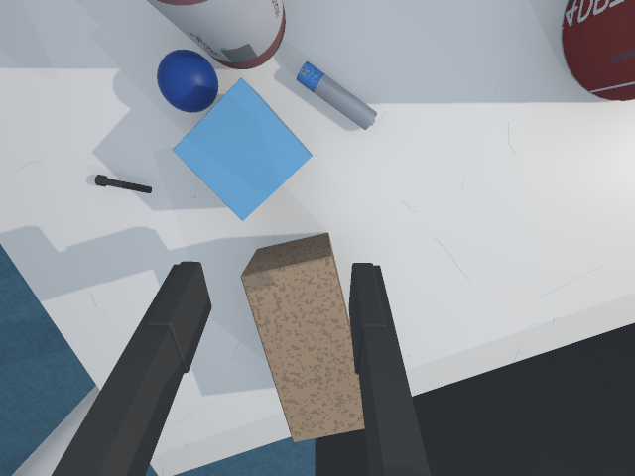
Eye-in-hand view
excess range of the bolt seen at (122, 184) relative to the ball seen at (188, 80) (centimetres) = 3
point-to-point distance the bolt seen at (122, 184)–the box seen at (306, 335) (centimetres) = 13
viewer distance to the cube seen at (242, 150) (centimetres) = 14
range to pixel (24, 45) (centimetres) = 17
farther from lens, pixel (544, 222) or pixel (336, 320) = pixel (544, 222)
